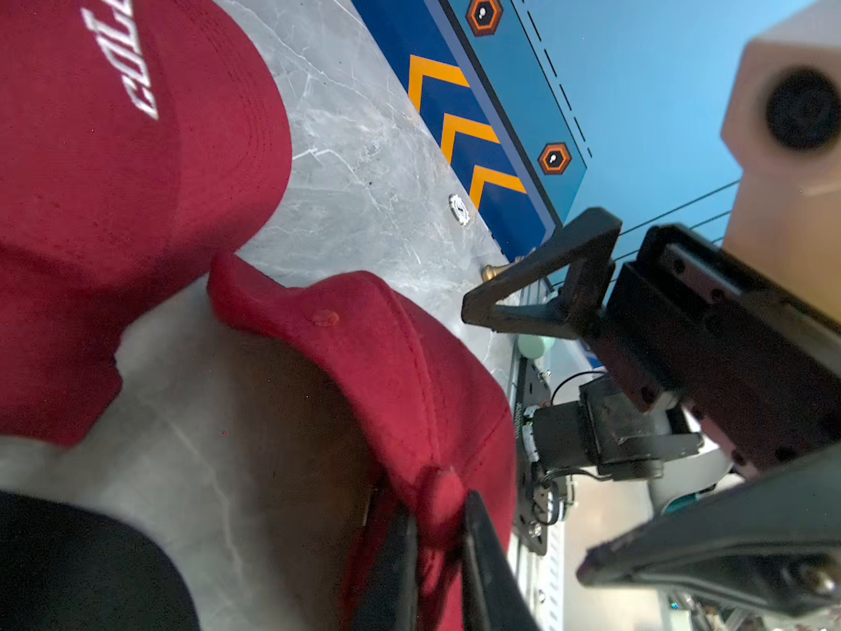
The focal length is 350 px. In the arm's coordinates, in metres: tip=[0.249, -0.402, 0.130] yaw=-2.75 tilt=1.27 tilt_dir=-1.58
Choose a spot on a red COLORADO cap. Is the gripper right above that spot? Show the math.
Red COLORADO cap: at (122, 150)
Where the gripper would land: (238, 533)
Gap right in the picture ≈ -0.096 m
Gap up in the picture ≈ 0.092 m
Picture right, in the arm's axes = (cos(yaw), sin(yaw)) = (cos(-2.75), sin(-2.75)) = (-0.924, -0.382)
Picture up, in the arm's axes = (-sin(yaw), cos(yaw)) = (0.382, -0.924)
Move = gap right × picture right + gap up × picture up = -0.096 × (-0.924, -0.382) + 0.092 × (0.382, -0.924) = (0.124, -0.048) m
Goal = tip + move = (0.249, -0.402) + (0.124, -0.048) = (0.373, -0.450) m
Distance to move = √(0.124² + (-0.048)²) = 0.133 m
Lined up (within 0.02 m)? 0.133 ≥ 0.02, so no
